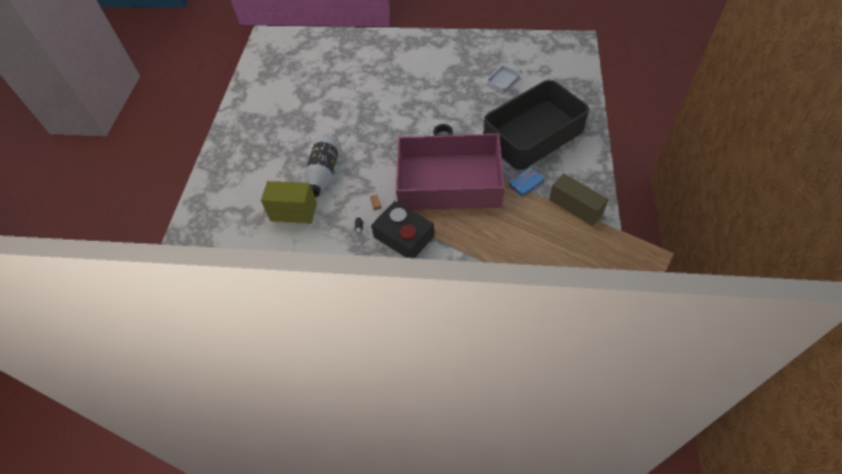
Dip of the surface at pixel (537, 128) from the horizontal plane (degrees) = 0 degrees
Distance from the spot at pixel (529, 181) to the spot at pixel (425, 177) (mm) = 232 mm
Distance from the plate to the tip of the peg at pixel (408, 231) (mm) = 9 mm
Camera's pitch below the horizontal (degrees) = 55 degrees
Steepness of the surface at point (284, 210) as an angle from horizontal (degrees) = 90 degrees
